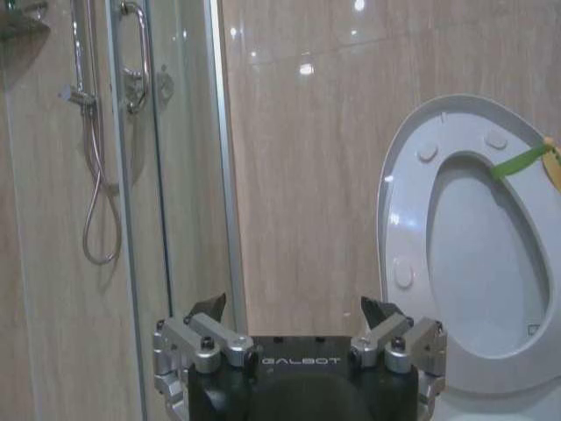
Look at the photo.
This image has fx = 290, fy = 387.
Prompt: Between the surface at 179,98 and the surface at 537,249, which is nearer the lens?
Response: the surface at 537,249

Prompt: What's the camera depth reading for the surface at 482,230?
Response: approximately 0.586 meters

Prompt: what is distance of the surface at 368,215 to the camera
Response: approximately 0.880 meters

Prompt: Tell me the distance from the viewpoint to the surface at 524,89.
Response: approximately 0.815 meters

